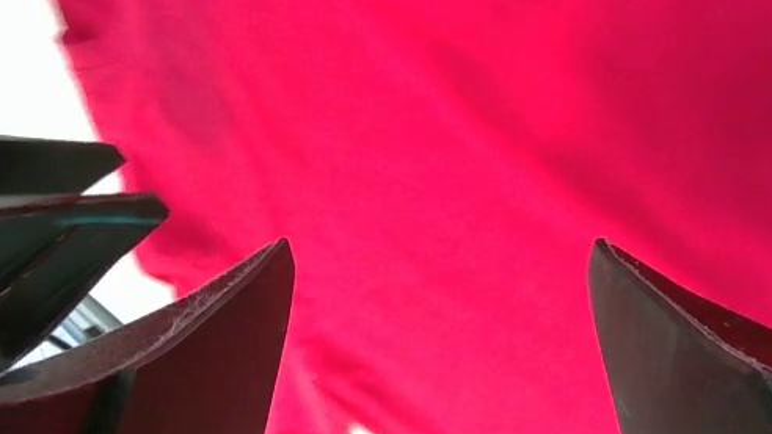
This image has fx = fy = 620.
Input: If I'm looking through this camera, how far away is the red cloth seen at (441,43) (centimeters)? Round it.
Output: 19 cm
Input: Sighting down the gripper, is the red cloth seen at (441,43) within 2 cm of that line? Write 1 for yes and 0 for no.
Output: 1
